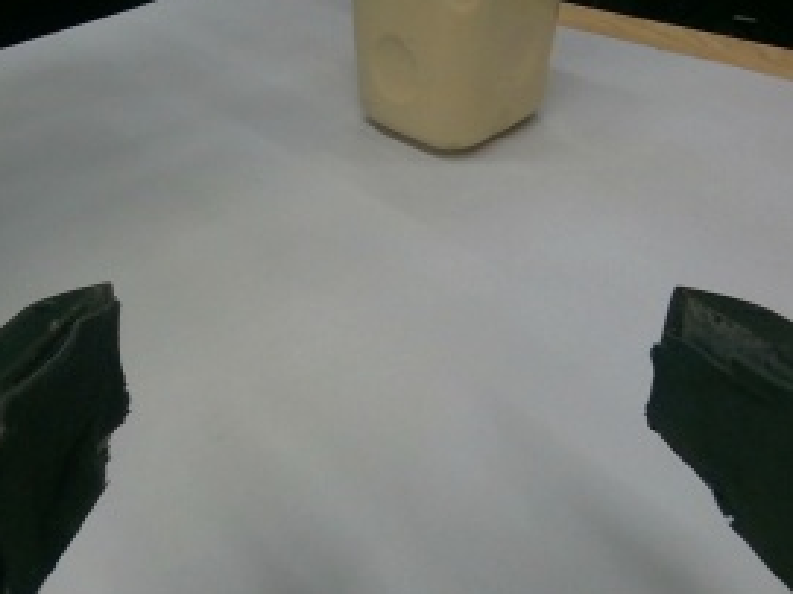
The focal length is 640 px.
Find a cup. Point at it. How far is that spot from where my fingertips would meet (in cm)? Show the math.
Where the fingertips would meet: at (371, 320), depth ~ 11.2 cm
Cup: at (460, 33), depth ~ 28.0 cm
Ahead = object depth - fingertip depth = 28.0 - 11.2 = 16.8 cm
Right of the fingertips ~ 5.3 cm
Down from the fingertips ~ -11.7 cm
Distance = sqrt(ahead**2 + right**2 + down**2) = sqrt(16.8**2 + 5.3**2 + (-11.7)**2) = 21.1 cm
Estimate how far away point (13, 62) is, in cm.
49.1
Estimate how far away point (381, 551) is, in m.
0.173
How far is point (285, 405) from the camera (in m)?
0.215
